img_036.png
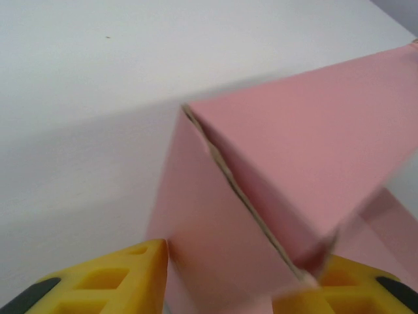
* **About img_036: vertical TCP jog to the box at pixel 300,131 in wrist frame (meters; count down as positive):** -0.048
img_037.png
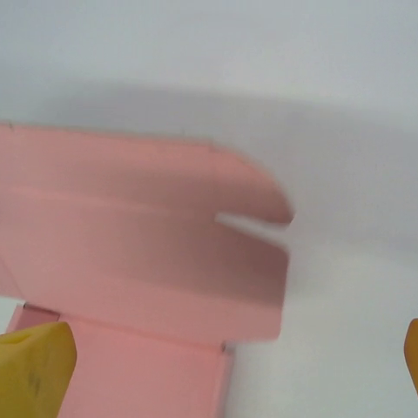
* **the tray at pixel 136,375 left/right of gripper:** left
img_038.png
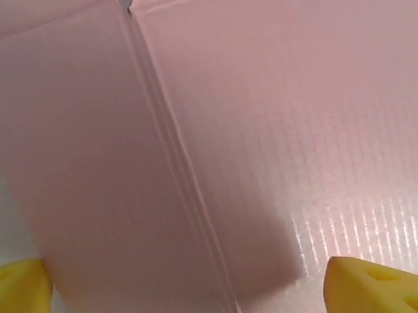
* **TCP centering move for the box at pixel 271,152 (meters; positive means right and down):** 0.023, -0.028
